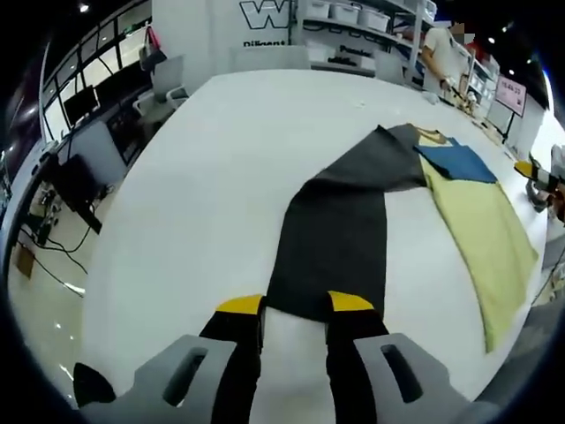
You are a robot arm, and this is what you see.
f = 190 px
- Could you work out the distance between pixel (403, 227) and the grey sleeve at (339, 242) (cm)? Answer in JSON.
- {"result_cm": 7.4}
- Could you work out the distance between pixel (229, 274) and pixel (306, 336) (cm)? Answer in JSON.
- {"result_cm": 7.4}
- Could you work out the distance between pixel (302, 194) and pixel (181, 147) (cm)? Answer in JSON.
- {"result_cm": 21.3}
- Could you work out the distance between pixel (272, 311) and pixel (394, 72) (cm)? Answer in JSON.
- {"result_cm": 228.1}
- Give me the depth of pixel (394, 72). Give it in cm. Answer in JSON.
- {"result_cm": 133.0}
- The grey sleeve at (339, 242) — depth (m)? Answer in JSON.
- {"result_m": 0.150}
